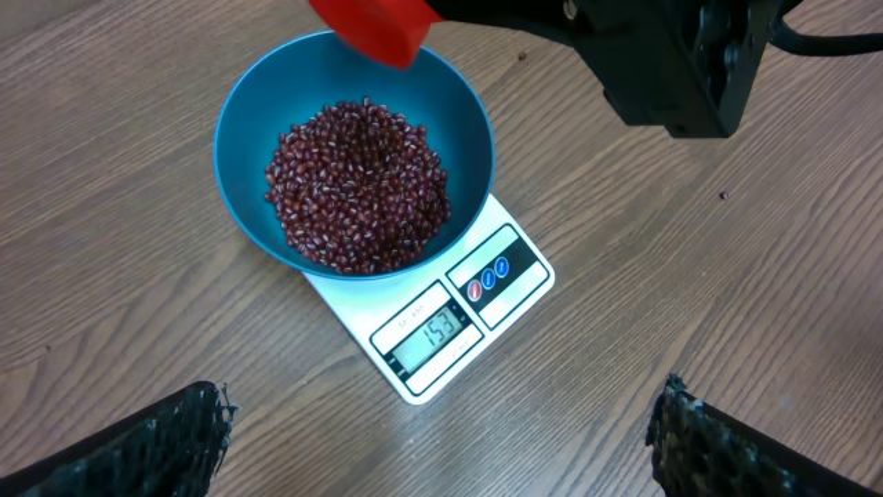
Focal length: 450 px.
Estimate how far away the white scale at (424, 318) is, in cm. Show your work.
Physical span ≈ 15.2 cm
Edge pixels: (358, 344), (513, 219)
Span in pixels = sqrt((513 - 358)^2 + (344 - 219)^2) = 199 px
Depth = focal length * physical span / span in pixels = 450 * 15.2 / 199 = 34.4 cm
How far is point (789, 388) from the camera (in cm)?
37.3
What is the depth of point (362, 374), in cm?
32.9
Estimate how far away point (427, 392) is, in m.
0.318
